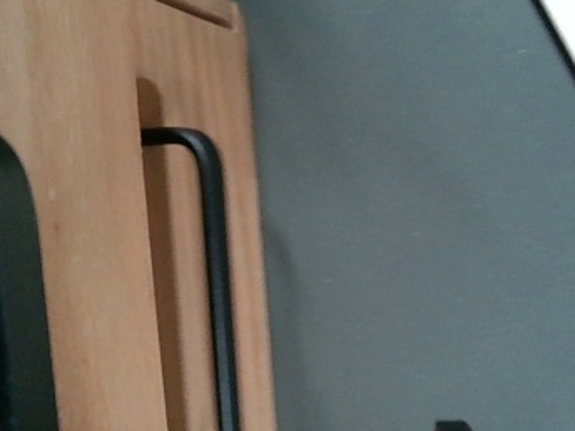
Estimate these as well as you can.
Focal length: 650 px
Query: how far between point (221,54) and point (447,169)
[cm]
Result: 13.7
Query: What depth would a depth sensor at the camera report for point (97,30)? [cm]
Result: 22.6
Query: Taking depth into account, what's the distance between point (173,304) and point (97,30)? [cm]
Result: 11.7
